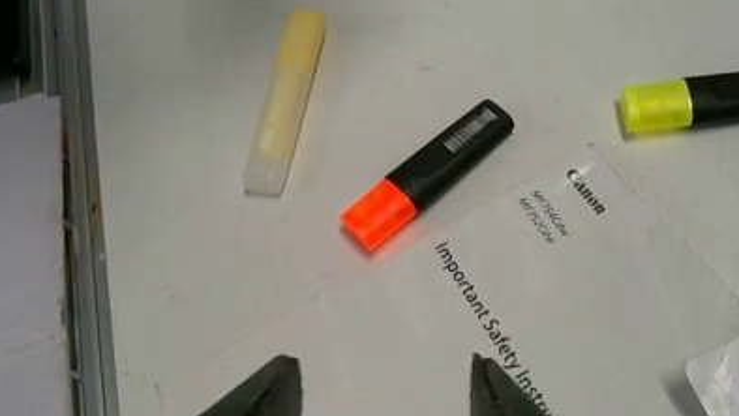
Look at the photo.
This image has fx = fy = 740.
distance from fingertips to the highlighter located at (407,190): 24 cm.
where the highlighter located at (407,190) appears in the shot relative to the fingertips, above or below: Above.
